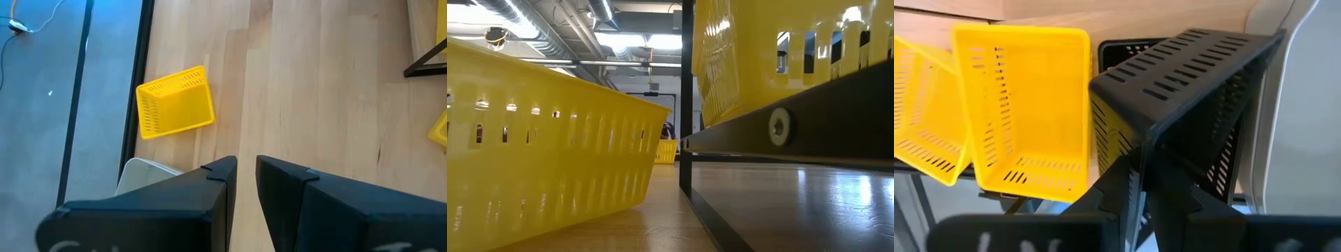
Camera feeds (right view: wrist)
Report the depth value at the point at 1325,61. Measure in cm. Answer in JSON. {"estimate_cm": 20.3}
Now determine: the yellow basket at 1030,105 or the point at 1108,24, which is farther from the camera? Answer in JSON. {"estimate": "yellow basket at 1030,105"}
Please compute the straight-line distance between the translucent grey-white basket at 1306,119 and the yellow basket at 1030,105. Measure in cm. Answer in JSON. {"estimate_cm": 28.6}
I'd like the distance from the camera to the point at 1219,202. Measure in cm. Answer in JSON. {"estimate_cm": 6.3}
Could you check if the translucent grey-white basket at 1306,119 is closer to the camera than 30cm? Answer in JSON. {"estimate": true}
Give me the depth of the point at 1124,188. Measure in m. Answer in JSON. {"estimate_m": 0.072}
